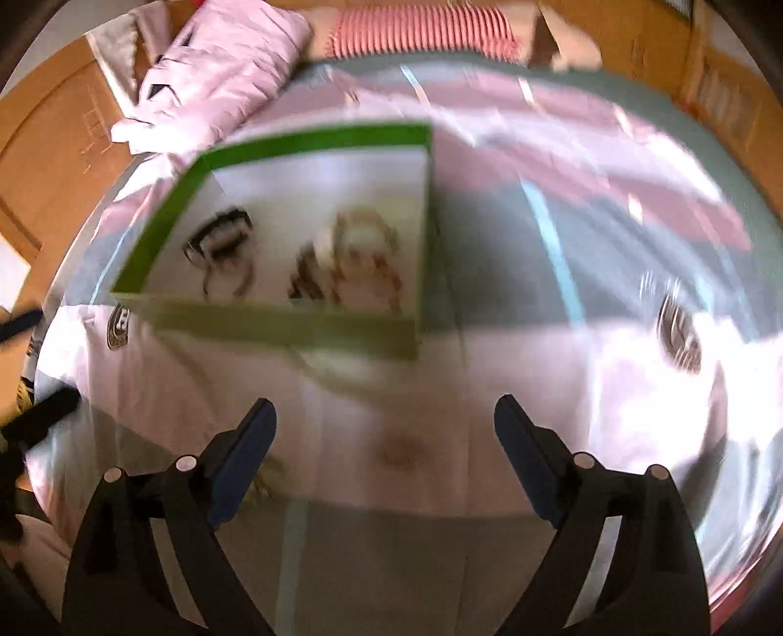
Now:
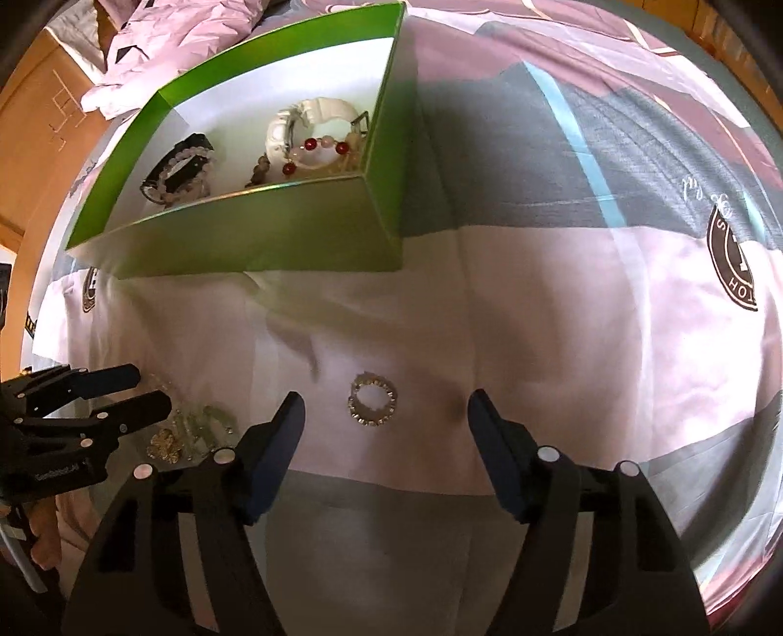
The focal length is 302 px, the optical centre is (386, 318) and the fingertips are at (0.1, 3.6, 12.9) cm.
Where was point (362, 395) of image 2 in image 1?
[387, 449]
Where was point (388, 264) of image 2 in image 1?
[408, 355]
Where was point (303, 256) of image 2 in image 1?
[342, 344]
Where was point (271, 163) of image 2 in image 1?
[319, 265]
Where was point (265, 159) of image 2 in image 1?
[312, 257]
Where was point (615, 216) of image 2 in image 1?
[578, 317]
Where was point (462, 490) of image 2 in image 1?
[461, 514]
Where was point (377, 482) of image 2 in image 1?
[396, 509]
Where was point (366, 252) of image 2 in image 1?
[393, 346]
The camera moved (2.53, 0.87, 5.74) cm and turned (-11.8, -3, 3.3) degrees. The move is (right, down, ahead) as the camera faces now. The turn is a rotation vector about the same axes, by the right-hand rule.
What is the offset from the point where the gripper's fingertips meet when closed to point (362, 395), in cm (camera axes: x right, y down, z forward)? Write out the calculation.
In image 1: (387, 449)
Lens distortion: small
Corrected for the turn = (387, 449) rotated by (11.8, 3, -3.3) degrees = (408, 380)
Parallax in x = 408 - 362 = 46 px
Pixels from centre = 408 - 386 = 22 px
Depth = (focal length * move right - pixels from centre * move ahead) / parallax = (302 * 2.53 - 22 * 5.74) / 46 = (764.06 - 126.28) / 46 = 637.78 / 46 = 13.9 cm
Right of the camera = (x - centre x) * depth / focal length = (362 - 386) * 13.9 / 302 = -1.1 cm
Down from the camera = (y - centre y) * depth / focal length = (395 - 318) * 13.9 / 302 = 3.5 cm
From the fingertips = (right, down, depth) - fingertips = (-1.1, 3.5, 13.9) - (0.1, 3.6, 12.9) = (-1.2, -0.1, 1.0) cm
Is that point where the fingertips would close? maybe
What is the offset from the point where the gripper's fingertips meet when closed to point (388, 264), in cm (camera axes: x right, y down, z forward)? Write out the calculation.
In image 1: (408, 355)
Lens distortion: small
Corrected for the turn = (408, 355) rotated by (11.8, 3, -3.3) degrees = (424, 291)
Parallax in x = 424 - 388 = 36 px
Pixels from centre = 424 - 386 = 38 px
Depth = (focal length * move right - pixels from centre * move ahead) / parallax = (302 * 2.53 - 38 * 5.74) / 36 = (764.06 - 218.12) / 36 = 545.94 / 36 = 15.2 cm
Right of the camera = (x - centre x) * depth / focal length = (388 - 386) * 15.2 / 302 = 0.1 cm
Down from the camera = (y - centre y) * depth / focal length = (264 - 318) * 15.2 / 302 = -2.7 cm
From the fingertips = (right, down, depth) - fingertips = (0.1, -2.7, 15.2) - (0.1, 3.6, 12.9) = (0.0, -6.3, 2.3) cm
Is that point where the fingertips would close? no
